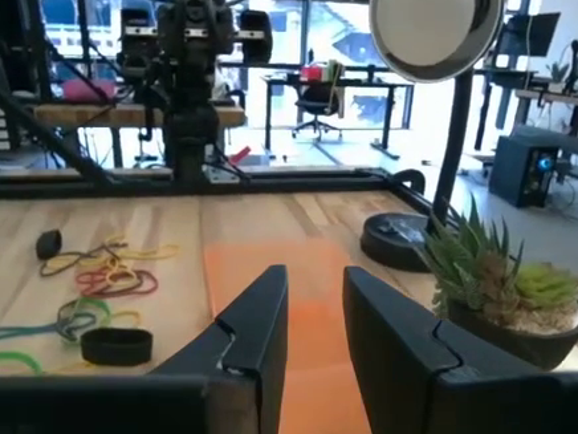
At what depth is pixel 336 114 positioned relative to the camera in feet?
15.03

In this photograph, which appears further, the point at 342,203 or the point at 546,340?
the point at 342,203

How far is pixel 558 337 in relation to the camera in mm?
310

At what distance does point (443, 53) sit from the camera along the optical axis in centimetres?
39.2

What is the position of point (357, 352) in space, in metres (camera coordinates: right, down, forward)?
(0.015, 0.030, 0.095)

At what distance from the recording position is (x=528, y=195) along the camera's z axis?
10.899 feet

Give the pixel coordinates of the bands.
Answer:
[62,312]

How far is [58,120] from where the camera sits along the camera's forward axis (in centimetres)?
167.4

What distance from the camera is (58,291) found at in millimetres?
437

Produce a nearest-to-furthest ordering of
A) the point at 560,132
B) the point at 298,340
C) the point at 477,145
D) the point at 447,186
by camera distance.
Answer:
1. the point at 298,340
2. the point at 447,186
3. the point at 560,132
4. the point at 477,145

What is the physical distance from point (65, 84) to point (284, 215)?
1.68 meters

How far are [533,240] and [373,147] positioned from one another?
2.18 metres

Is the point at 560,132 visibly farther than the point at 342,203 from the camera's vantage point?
Yes

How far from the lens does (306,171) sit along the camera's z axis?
835 millimetres

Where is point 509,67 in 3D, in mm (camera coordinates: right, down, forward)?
(1893, -1285, 3692)

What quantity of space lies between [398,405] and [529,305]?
0.985ft

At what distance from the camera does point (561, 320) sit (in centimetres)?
32.1

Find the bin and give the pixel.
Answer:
[320, 337]

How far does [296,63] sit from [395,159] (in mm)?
1407
